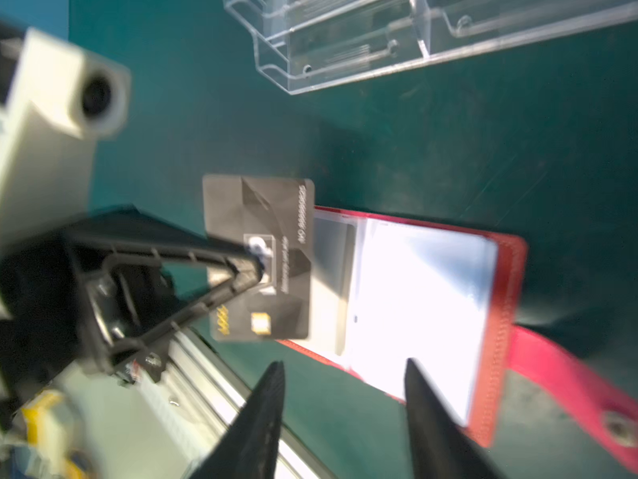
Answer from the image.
what's the gap in depth from point (394,400) to point (139,400)
Report lengths in inches. Answer: 8.8 inches
what's the gap in depth from point (559,178) to point (419,102)
Report lengths in inches. Answer: 1.2 inches
what's the gap in depth from point (378,226) to point (71,401)
Report lengths in inches. Answer: 16.7 inches
distance from camera to point (171,422) (inches)? Answer: 13.7 inches
How much is the distance from point (559,178) to point (419,102) (inches)? Answer: 3.0 inches
